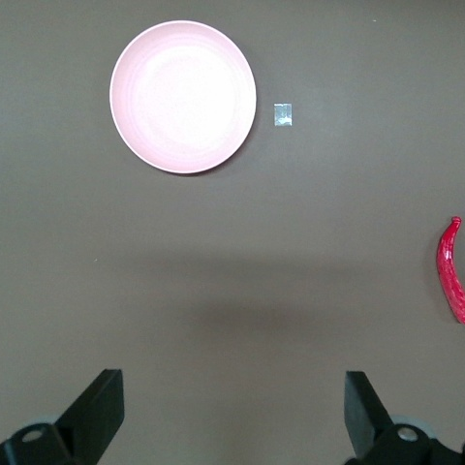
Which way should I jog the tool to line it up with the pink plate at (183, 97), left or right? Left.
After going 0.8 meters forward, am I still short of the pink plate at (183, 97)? No.
